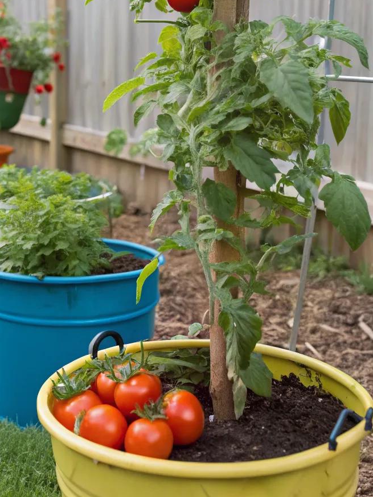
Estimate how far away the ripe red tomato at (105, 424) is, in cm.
130.4
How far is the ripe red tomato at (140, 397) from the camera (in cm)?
138.8
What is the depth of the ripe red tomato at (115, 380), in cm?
144.7
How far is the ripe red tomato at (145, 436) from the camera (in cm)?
125.9
